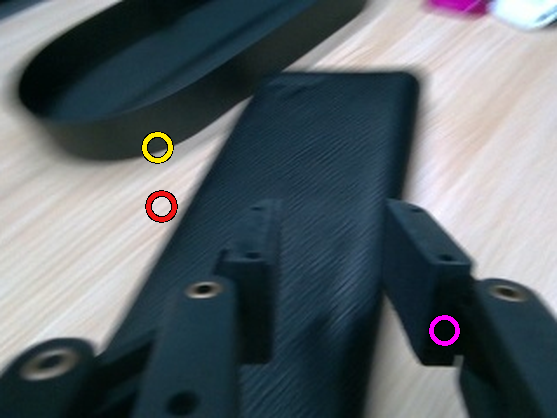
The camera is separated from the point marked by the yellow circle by 0.224 m.
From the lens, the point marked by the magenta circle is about 0.073 m away.
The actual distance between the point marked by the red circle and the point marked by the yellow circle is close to 0.044 m.
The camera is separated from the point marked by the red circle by 0.199 m.
